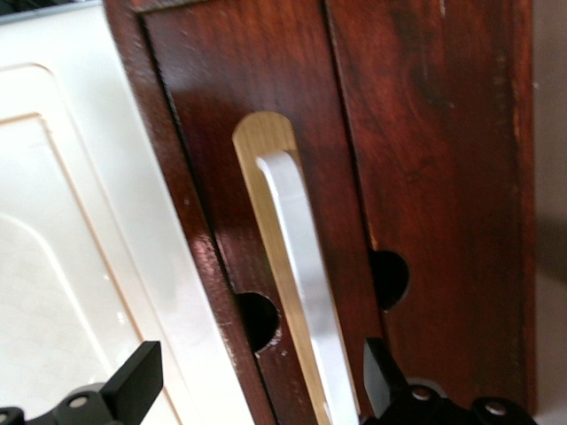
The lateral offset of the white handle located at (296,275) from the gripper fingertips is 0.017 meters right.
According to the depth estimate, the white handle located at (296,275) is 0.161 meters from the camera.
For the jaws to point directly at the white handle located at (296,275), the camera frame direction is up.
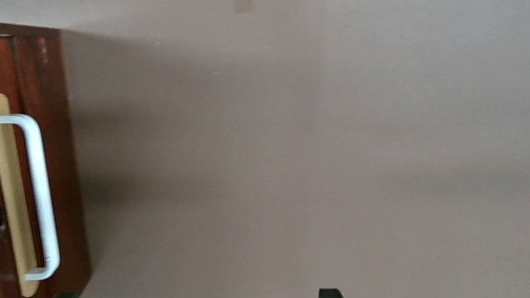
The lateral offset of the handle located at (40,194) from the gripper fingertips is 0.165 meters left.
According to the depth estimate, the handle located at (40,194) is 0.391 meters from the camera.
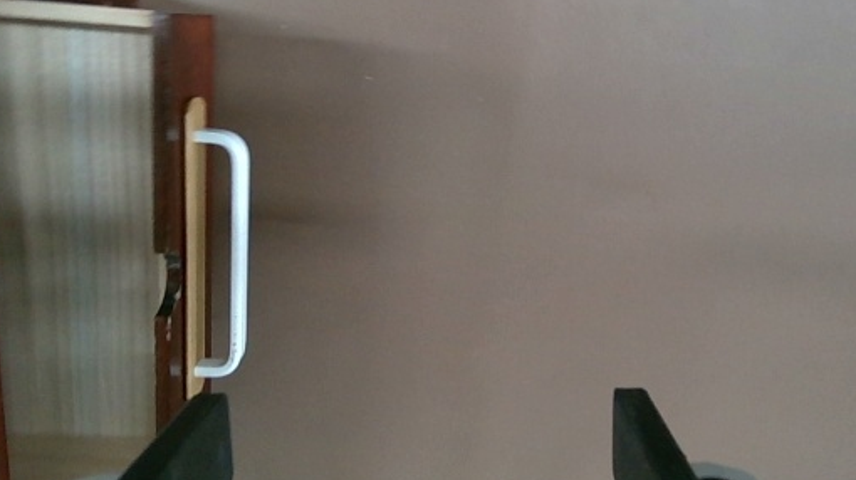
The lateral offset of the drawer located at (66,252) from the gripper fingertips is 0.264 meters left.
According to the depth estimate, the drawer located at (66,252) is 0.451 meters from the camera.
